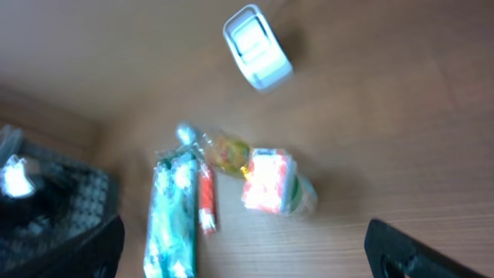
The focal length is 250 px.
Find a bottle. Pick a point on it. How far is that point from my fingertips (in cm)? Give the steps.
Where the fingertips would meet: at (244, 230), depth: about 9.5 cm
Bottle: at (224, 150), depth: about 40.2 cm
Ahead = object depth - fingertip depth = 40.2 - 9.5 = 30.7 cm
Right of the fingertips: about -3.2 cm
Down from the fingertips: about -1.5 cm
Straight-line distance = sqrt(ahead^2 + right^2 + down^2) = sqrt(30.7^2 + (-3.2)^2 + (-1.5)^2) = 30.9 cm
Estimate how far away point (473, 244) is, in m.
0.266
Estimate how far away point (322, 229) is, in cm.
36.2
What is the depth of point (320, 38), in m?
0.497
